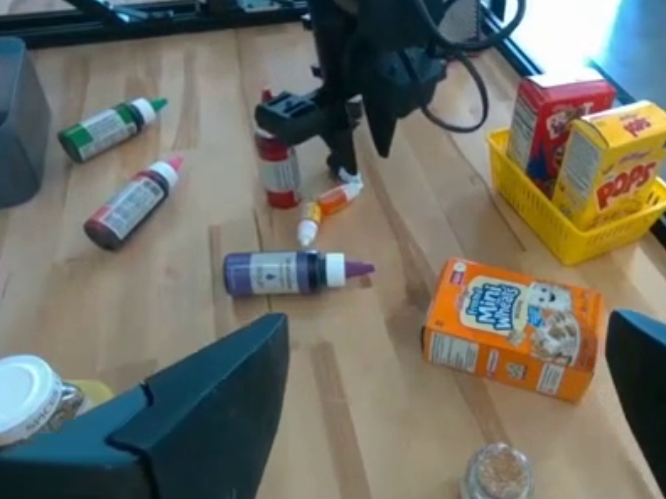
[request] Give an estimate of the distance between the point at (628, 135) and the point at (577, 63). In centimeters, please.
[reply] 227 centimeters.
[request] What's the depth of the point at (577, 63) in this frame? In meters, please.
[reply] 2.33 meters.
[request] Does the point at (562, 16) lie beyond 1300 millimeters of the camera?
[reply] Yes.
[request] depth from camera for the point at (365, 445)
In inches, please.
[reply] 15 inches.
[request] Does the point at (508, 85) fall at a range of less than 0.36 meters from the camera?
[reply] No.
